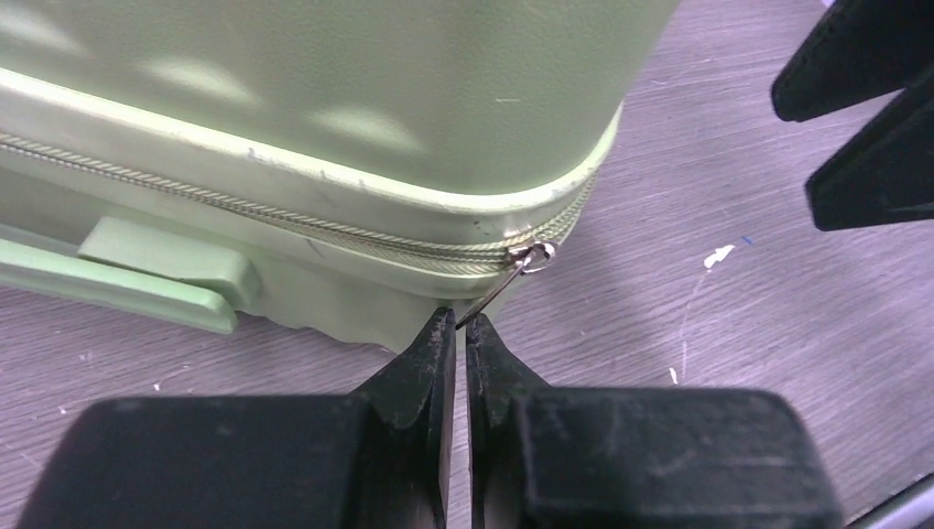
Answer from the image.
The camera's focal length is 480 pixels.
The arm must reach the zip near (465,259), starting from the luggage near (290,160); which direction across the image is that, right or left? right
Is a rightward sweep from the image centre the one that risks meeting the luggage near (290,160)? no
